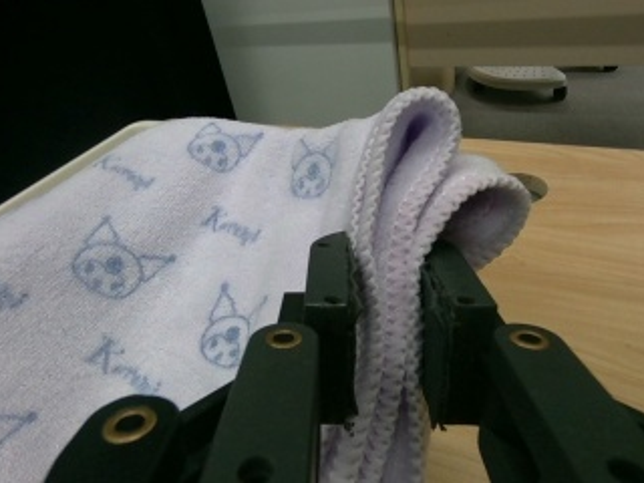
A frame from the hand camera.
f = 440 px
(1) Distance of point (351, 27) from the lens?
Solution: 136.9 centimetres.
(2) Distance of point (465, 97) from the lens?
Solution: 181.5 centimetres.
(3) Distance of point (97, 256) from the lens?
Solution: 13.4 centimetres.
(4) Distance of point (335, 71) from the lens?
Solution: 148.8 centimetres.
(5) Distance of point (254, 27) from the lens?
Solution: 149.7 centimetres.
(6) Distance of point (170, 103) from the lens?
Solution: 146.2 centimetres.
